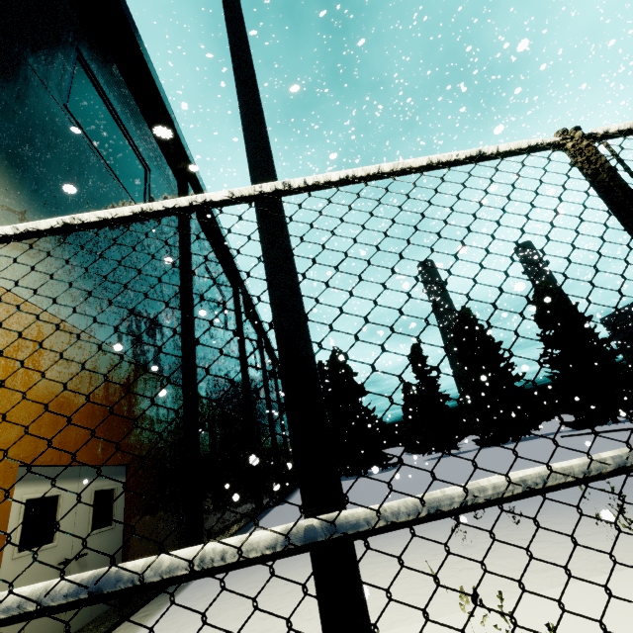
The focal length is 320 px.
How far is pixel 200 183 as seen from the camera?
51.0ft

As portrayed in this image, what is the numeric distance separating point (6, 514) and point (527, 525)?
818cm

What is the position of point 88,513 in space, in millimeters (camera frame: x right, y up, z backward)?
(-4252, -3680, -5902)

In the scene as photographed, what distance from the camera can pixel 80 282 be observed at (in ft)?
22.1

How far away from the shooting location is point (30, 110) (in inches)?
245

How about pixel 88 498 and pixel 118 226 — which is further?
pixel 118 226

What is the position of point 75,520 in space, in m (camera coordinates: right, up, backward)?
(-4.24, -3.60, -5.58)

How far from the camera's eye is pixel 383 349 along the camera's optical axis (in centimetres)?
130

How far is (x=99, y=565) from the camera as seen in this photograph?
19.4ft

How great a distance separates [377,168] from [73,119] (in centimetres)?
939

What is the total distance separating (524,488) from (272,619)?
15.9 ft

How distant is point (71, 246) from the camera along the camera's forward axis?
6.66 metres

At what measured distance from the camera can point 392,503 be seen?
3.62ft

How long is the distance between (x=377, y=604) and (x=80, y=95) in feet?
41.3

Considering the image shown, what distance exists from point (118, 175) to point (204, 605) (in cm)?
1091

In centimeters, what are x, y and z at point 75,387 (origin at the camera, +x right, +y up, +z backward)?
(-457, -134, -600)

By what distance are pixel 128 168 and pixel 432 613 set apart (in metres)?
13.0

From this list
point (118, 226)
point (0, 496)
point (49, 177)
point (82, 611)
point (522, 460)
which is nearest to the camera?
point (0, 496)

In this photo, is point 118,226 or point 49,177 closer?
point 49,177

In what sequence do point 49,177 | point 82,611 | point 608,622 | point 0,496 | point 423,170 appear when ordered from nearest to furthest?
point 423,170
point 608,622
point 0,496
point 82,611
point 49,177

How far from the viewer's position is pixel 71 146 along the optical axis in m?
7.34

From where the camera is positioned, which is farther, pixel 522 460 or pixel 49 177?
pixel 522 460

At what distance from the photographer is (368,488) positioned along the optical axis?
1775 centimetres
